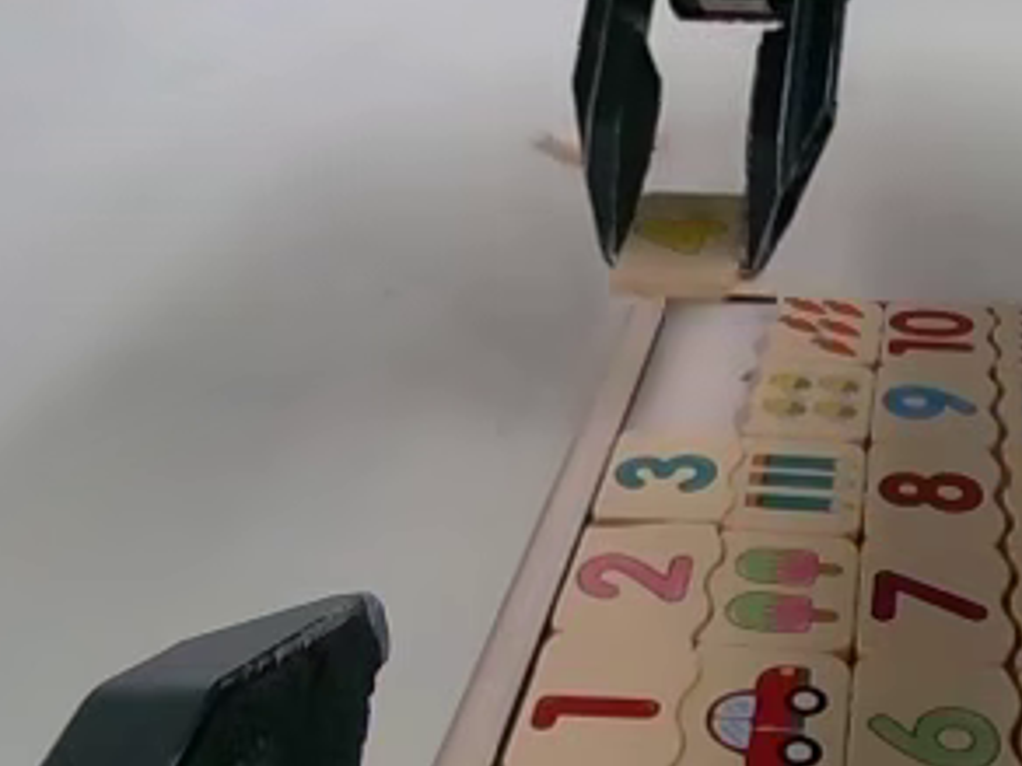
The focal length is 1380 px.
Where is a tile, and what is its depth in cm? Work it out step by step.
Pixel: (764, 711)
Opposite edges: (681, 722), (845, 734)
Apparent span = sqrt((845 - 681)^2 + (734 - 722)^2) = 164 px
Physical span: about 2.7 cm
Depth = focal length * physical span / apparent span = 1380 * 2.7 / 164 = 22.7 cm
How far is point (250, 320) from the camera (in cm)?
36.3
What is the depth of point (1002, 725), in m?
0.229
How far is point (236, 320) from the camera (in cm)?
36.3
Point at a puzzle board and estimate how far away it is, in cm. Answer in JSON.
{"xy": [855, 613], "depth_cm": 25.4}
